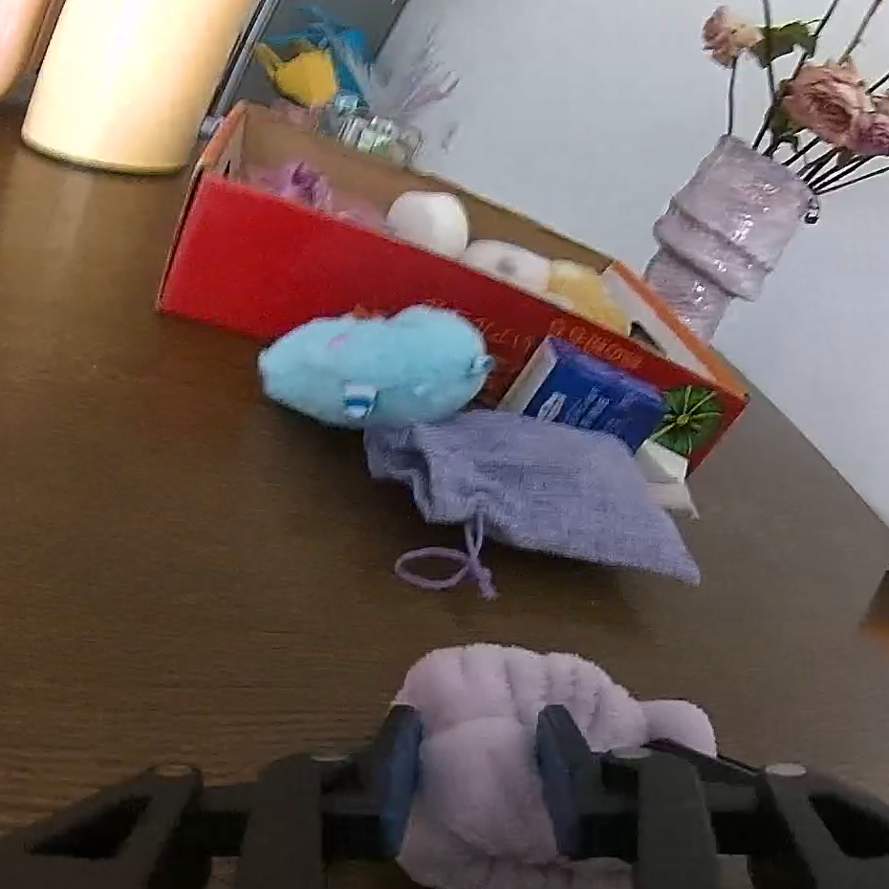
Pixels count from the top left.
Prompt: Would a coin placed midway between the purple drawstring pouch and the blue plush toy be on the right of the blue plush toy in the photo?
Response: yes

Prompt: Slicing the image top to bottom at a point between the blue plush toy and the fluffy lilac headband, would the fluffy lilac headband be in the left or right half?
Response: right

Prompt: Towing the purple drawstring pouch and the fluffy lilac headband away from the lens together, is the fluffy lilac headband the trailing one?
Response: yes

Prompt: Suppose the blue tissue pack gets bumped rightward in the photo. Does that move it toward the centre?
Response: no

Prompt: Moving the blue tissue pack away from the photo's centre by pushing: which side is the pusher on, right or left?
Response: left

